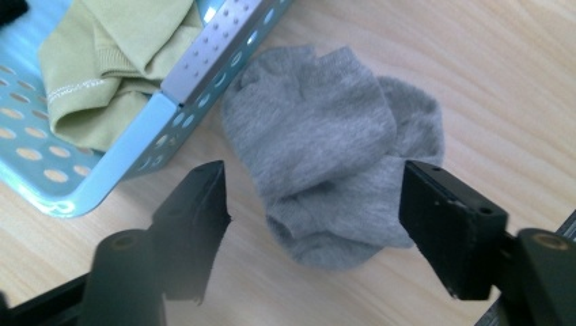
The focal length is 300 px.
distance from the light blue basket at (64, 177) to the grey sock at (313, 116) is roughly 121 mm
Of the olive-yellow cloth at (117, 44) and the light blue basket, the one in front from the camera's view is the light blue basket.
The width across the grey sock at (313, 116) works out to 111 mm.
